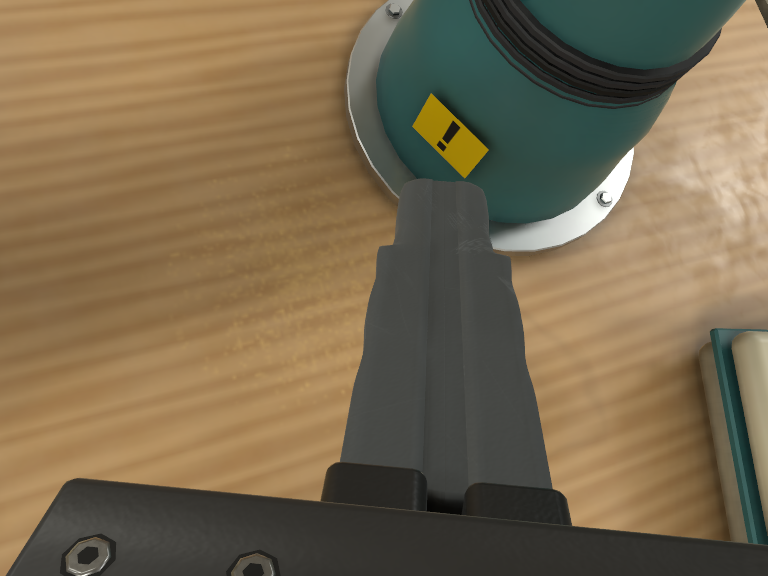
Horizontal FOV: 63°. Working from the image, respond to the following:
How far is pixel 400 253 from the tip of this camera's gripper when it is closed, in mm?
43

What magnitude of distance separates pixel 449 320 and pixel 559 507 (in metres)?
0.041

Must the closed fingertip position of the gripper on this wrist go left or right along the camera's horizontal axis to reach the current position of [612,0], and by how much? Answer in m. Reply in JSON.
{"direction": "right", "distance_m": 0.094}

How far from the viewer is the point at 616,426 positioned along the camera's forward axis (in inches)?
17.85

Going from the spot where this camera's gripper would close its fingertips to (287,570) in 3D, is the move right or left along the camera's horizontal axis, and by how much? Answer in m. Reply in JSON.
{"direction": "left", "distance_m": 0.024}

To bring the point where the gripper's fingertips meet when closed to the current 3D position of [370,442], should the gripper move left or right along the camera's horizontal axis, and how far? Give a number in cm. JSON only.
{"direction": "left", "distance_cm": 1.7}

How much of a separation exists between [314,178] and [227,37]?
0.415 feet

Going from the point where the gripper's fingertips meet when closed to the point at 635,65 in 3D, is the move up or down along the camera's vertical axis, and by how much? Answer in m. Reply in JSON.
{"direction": "up", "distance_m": 0.097}

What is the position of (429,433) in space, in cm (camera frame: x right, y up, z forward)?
(0.6, -2.0, 8.6)

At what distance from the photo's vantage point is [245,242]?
16.63 inches

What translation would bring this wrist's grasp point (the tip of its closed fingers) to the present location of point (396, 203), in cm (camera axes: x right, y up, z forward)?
(-0.6, 4.1, 28.9)

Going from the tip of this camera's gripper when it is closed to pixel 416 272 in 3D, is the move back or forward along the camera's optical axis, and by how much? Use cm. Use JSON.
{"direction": "back", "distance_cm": 4.5}

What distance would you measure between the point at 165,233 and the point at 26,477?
164mm

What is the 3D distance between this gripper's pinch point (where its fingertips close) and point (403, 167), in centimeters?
29.7

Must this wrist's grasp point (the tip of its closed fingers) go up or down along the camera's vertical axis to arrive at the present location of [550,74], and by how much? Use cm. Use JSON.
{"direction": "up", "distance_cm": 9.7}

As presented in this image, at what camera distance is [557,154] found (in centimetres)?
38.7

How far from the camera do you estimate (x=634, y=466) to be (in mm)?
448

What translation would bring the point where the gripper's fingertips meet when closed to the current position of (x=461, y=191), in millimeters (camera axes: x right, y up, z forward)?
(4, 3, -12)

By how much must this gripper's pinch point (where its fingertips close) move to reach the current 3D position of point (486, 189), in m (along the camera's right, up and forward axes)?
(0.055, 0.047, 0.263)

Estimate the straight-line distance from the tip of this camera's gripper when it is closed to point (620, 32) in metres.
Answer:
0.207
